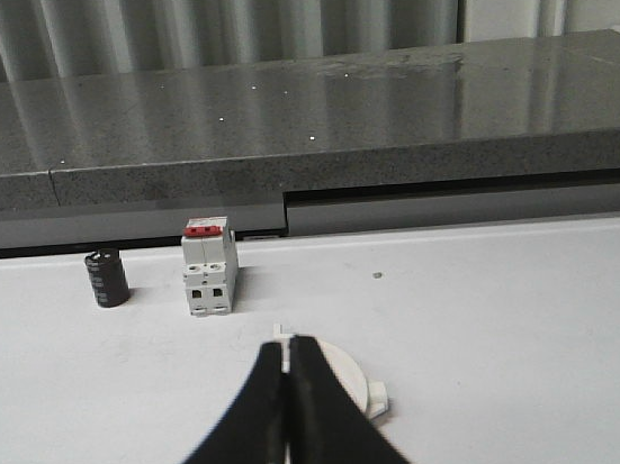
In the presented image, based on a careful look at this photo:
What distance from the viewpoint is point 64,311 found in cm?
49.3

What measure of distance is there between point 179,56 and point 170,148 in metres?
0.587

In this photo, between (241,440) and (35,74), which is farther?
(35,74)

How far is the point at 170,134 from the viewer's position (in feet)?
2.091

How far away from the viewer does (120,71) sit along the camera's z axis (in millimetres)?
1103

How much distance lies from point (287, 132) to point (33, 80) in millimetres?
761

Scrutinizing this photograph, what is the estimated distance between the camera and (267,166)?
54.2 cm

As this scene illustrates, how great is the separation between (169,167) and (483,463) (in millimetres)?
376

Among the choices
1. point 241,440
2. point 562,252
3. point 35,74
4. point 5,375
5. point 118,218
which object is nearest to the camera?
point 241,440

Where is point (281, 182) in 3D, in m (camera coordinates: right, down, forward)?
(-0.028, -0.049, 0.549)

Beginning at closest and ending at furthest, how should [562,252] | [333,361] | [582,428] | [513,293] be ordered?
[582,428] < [333,361] < [513,293] < [562,252]

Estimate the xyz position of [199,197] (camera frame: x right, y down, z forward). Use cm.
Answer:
(-11.2, -3.5, 55.6)

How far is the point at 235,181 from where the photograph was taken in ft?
1.797

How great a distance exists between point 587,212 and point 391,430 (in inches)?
14.41

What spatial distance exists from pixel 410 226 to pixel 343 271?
110 millimetres

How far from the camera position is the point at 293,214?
1.903ft

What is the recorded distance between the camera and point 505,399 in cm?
36.1

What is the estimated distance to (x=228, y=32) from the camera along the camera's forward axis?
1.094 m

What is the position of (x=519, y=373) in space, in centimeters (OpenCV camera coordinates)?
(14.0, 9.5, 38.1)

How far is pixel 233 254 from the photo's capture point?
0.502m

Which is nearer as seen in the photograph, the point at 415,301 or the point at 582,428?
the point at 582,428

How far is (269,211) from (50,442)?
301 millimetres

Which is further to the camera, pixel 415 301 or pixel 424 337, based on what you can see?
pixel 415 301
